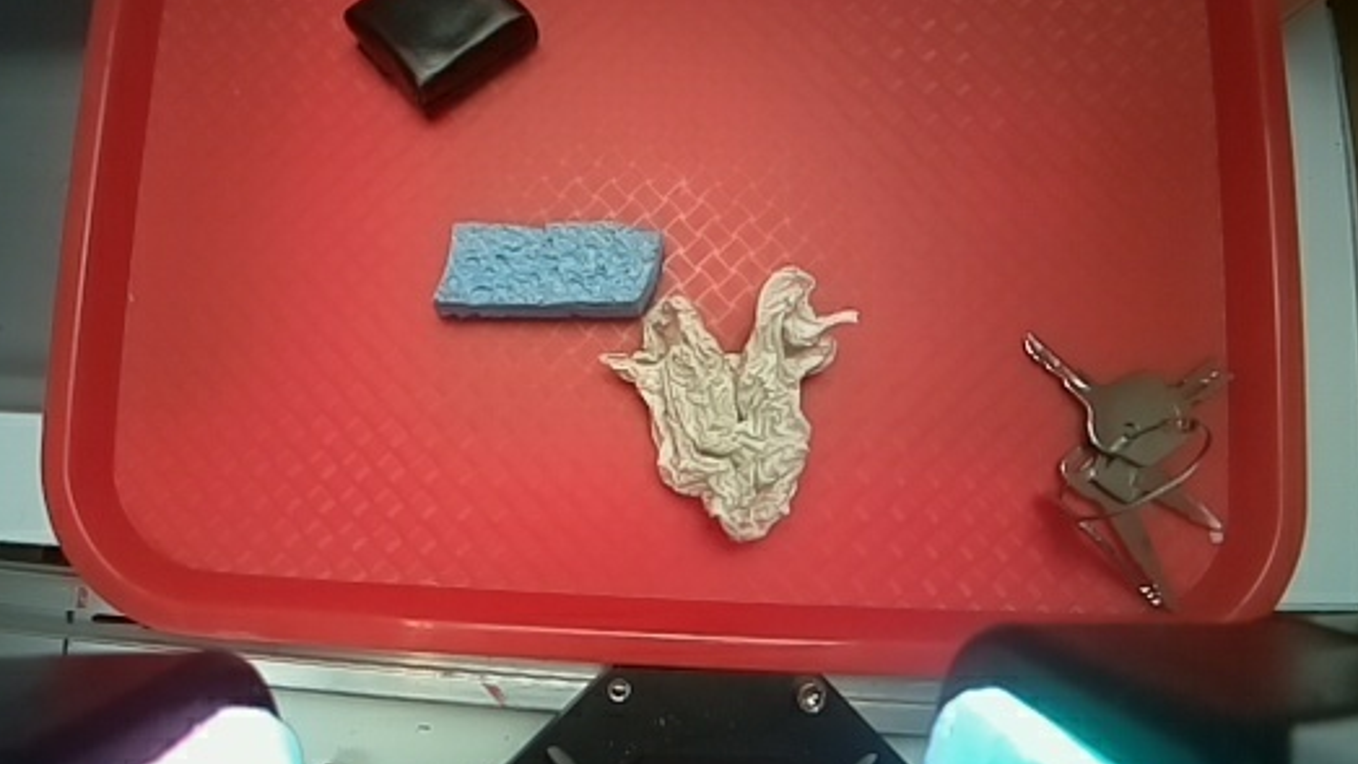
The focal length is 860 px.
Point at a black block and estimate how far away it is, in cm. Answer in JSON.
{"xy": [437, 16], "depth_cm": 28.4}
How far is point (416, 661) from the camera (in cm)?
27.9
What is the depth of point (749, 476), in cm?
25.6
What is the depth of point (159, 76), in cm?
30.3
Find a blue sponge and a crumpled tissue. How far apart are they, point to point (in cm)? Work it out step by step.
Blue sponge: pixel (549, 266), depth ~ 27.2 cm
Crumpled tissue: pixel (738, 414), depth ~ 25.9 cm
Gap in the image plane ~ 7.4 cm
Depth gap = 27.2 - 25.9 = 1.3 cm
Total distance = sqrt(gap in the image plane**2 + depth gap**2) = sqrt(7.4**2 + 1.3**2) = 7.5 cm
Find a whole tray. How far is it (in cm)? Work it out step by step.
Position in the image: (185, 567)
Opposite edges: (71, 198), (1293, 243)
Apparent size = sqrt((1293 - 71)**2 + (243 - 198)**2) = 1223 px
Actual size ~ 41.1 cm
Depth = focal length * actual size / apparent size = 860 * 41.1 / 1223 = 28.9 cm
